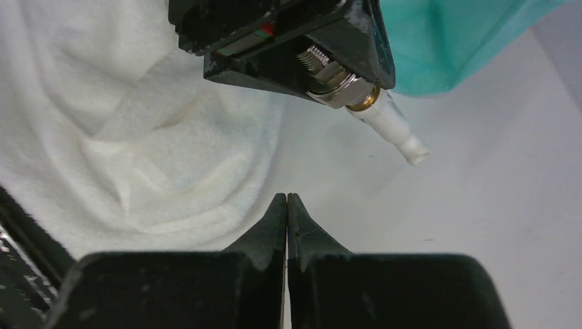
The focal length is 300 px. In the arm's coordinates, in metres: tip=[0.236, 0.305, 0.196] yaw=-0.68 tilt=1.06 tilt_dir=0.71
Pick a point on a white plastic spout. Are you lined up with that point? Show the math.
White plastic spout: at (381, 116)
Where the gripper would land if lowered vertically: (243, 203)
Offset right in the image ≈ 0.062 m
Offset up in the image ≈ 0.051 m
Image right, in the arm's axes = (cos(yaw), sin(yaw)) = (cos(-0.68), sin(-0.68)) = (0.778, -0.629)
Image up, in the arm's axes = (-sin(yaw), cos(yaw)) = (0.629, 0.778)
Move = offset right × image right + offset up × image up = 0.062 × (0.778, -0.629) + 0.051 × (0.629, 0.778) = (0.080, 0.001) m
Target = tip + move = (0.236, 0.305) + (0.080, 0.001) = (0.316, 0.306) m
Length of the move = √(0.080² + 0.001²) = 0.080 m
Lined up (within 0.02 m)? 0.080 ≥ 0.02, so no
